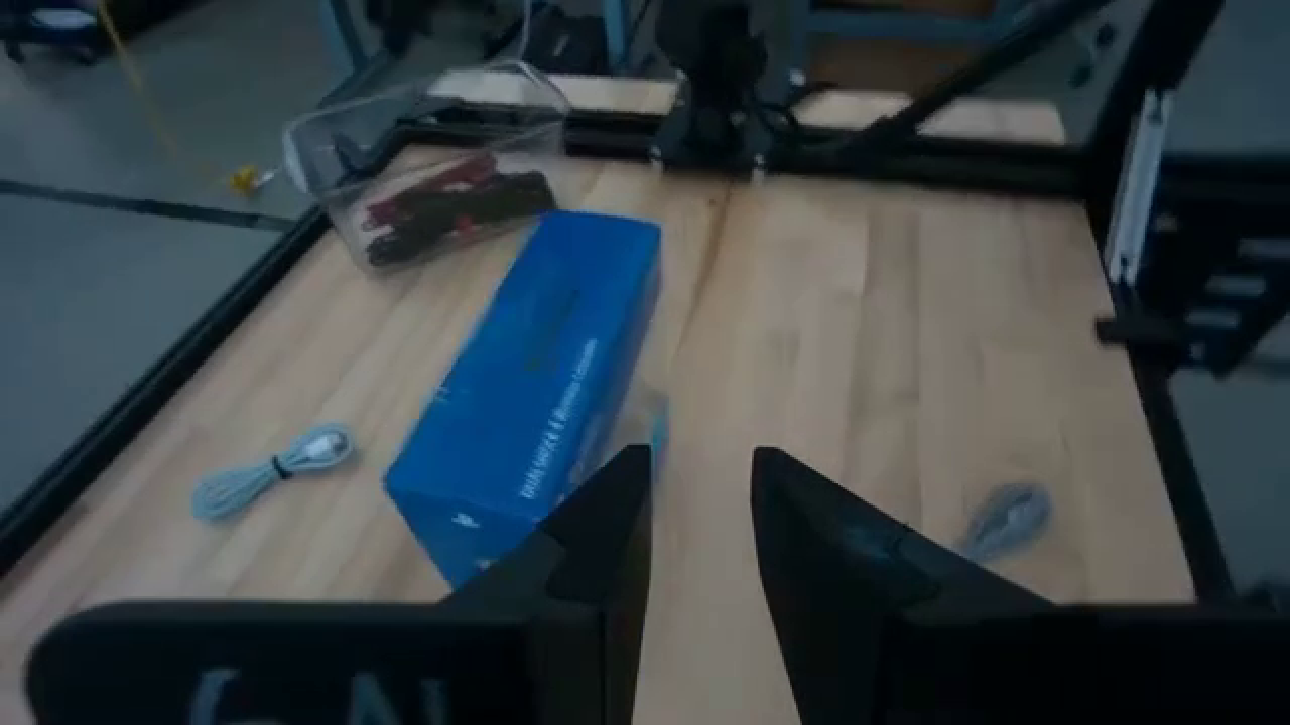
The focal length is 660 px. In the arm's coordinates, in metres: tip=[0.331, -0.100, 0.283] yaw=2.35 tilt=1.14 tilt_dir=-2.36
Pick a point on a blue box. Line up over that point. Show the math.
Blue box: pixel (498, 454)
Going straight down, the gripper lands: below the image
Gap right in the image: about -0.068 m
Gap up in the image: about 0.086 m
Image right, in the arm's axes = (cos(yaw), sin(yaw)) = (cos(2.35), sin(2.35)) = (-0.703, 0.711)
Image up, in the arm's axes = (-sin(yaw), cos(yaw)) = (-0.711, -0.703)
Move = gap right * image right + gap up * image up = -0.068 * (-0.703, 0.711) + 0.086 * (-0.711, -0.703) = (-0.013, -0.109) m
Target = tip + move = (0.331, -0.100) + (-0.013, -0.109) = (0.318, -0.209) m
Distance to move = sqrt((-0.013)^2 + (-0.109)^2) = 0.110 m
Lined up already (within 0.02 m)? 0.110 >= 0.02, so no
